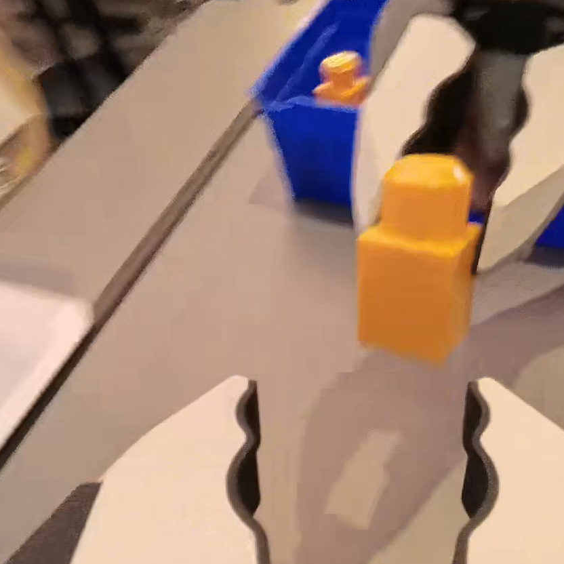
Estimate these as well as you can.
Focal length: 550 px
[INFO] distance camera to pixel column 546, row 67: 197 millimetres.
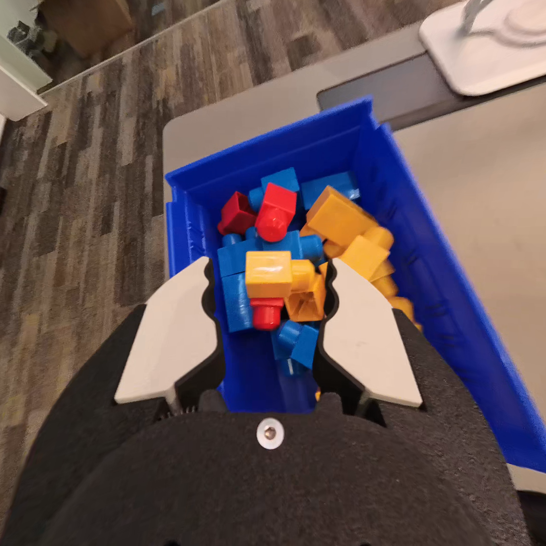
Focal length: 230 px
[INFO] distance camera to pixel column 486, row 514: 43 millimetres.
